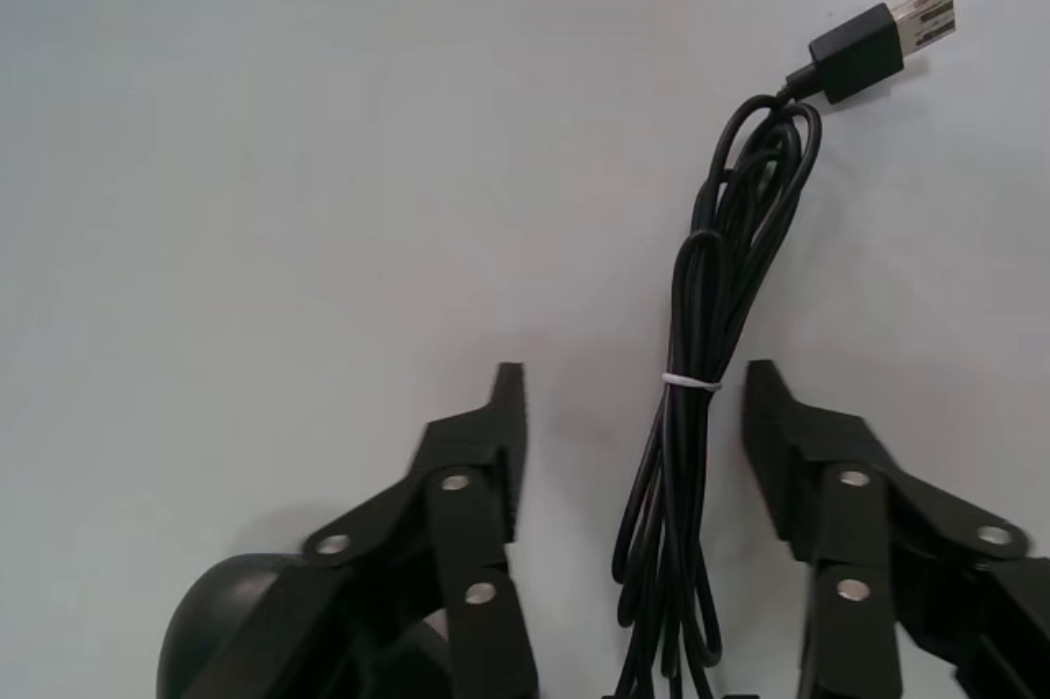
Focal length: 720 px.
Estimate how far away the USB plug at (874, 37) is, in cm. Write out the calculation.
Actual span ≈ 1.6 cm
Edges: (862, 14), (894, 75)
Span in the image = √((894 − 862)² + (75 − 14)²) = 69 px
Depth = focal length × actual span / span in the image = 720 × 1.6 / 69 = 16.7 cm
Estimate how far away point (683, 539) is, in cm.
16.6
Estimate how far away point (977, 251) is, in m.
0.17
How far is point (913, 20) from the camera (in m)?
0.16
